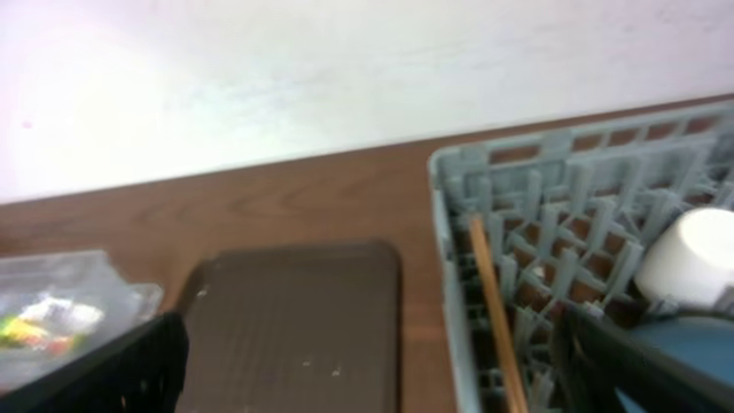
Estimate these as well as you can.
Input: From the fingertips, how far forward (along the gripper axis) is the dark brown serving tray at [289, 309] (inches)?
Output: Close to 11.7 in.
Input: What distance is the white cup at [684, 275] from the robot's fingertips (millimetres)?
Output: Something like 344 mm.
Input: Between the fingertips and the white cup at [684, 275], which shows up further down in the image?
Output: The fingertips are further down in the image.
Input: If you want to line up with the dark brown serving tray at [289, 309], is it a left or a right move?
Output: Easy: left.
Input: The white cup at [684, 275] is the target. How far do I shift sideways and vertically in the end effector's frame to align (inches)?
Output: The sideways and vertical offset from the gripper's axis to the white cup at [684, 275] is 10.5 in right and 4.4 in down.
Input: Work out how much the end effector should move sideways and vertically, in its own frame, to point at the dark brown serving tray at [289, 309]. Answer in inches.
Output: It's 3.7 in left and 9.5 in down in the gripper's frame.
